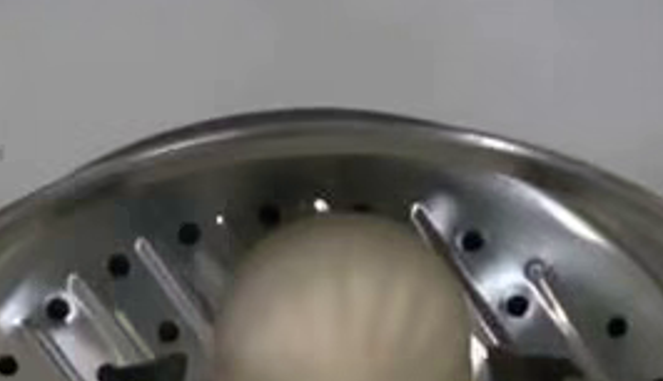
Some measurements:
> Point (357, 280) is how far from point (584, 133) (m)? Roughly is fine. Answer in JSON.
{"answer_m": 0.21}
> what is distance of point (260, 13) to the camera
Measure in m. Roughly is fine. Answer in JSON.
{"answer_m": 0.39}
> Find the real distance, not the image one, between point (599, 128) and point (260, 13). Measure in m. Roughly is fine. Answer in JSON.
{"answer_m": 0.17}
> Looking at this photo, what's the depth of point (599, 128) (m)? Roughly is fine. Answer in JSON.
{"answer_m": 0.40}
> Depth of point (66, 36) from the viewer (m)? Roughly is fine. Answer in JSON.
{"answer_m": 0.38}
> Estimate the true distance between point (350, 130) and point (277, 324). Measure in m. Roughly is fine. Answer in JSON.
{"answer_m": 0.06}
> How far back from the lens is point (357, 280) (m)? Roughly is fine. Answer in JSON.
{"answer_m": 0.24}
